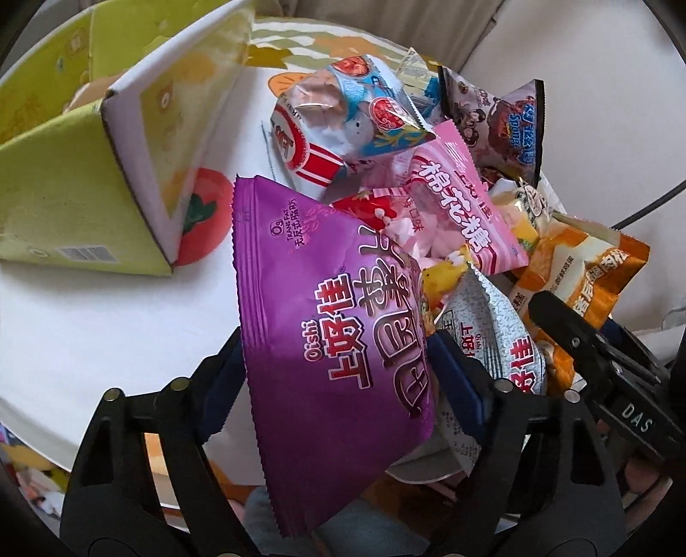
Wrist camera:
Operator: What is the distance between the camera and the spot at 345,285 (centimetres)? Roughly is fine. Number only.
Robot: 8
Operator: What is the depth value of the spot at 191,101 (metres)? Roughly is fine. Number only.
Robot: 0.11
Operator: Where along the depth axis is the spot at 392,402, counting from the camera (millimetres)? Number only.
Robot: 78
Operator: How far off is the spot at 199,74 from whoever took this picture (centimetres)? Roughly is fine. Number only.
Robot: 10
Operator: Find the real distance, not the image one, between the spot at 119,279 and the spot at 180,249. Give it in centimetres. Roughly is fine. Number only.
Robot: 5
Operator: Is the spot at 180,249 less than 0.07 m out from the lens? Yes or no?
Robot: no
